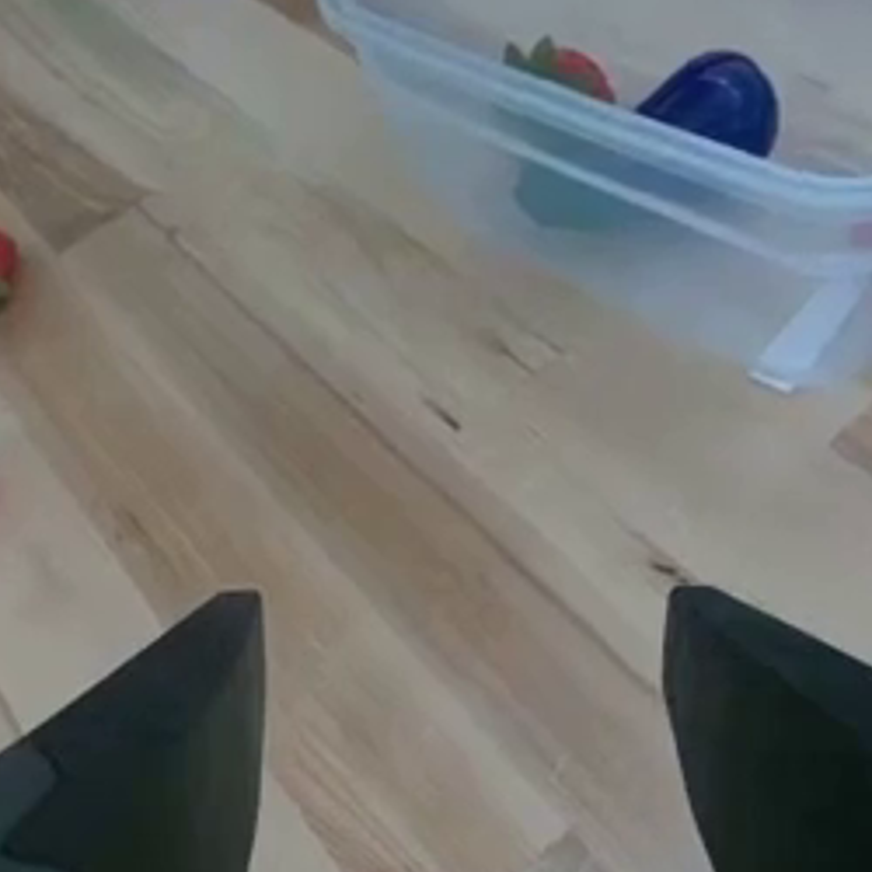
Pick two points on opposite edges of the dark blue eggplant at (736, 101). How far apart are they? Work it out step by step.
Real size ≈ 3.1 cm
Opposite edges: (672, 78), (780, 117)
Size in the image = √((780 − 672)² + (117 − 78)²) = 115 px
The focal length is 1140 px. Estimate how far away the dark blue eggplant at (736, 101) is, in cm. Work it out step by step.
Depth = focal length × real size ÷ size in the image = 1140 × 3.1 ÷ 115 = 30.7 cm
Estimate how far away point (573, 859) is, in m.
0.237
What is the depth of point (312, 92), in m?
0.421
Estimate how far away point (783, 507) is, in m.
0.274
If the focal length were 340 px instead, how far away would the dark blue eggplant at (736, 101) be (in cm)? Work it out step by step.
Depth = focal length × real size ÷ size in the image = 340 × 3.1 ÷ 115 = 9.2 cm
